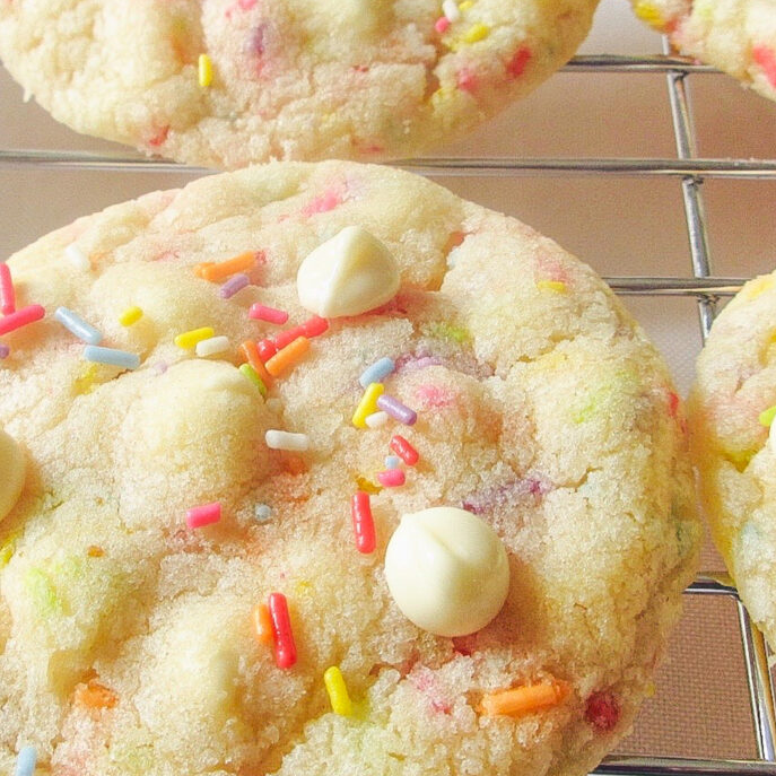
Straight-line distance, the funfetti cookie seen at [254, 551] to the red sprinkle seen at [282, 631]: nine millimetres.
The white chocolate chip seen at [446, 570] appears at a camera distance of one hundred thirty-two millimetres.
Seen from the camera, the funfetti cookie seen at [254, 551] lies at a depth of one hundred forty-two millimetres.
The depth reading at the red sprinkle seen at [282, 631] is one hundred thirty-six millimetres.
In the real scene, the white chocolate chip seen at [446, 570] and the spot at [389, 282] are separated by thirty millimetres, point to point.
